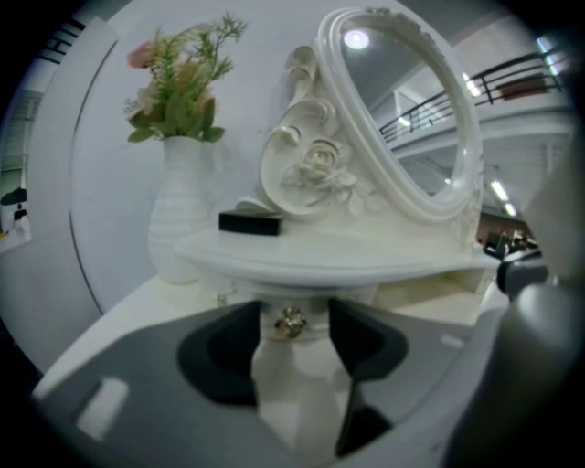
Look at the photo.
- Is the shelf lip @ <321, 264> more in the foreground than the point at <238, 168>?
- Yes
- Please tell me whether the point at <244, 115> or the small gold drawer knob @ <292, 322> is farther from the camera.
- The point at <244, 115>
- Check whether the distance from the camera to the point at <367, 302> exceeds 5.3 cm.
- Yes
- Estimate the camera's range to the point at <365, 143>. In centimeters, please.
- 17.0 cm
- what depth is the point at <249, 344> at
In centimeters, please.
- 7.5 cm
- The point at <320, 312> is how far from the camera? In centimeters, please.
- 10.3 cm
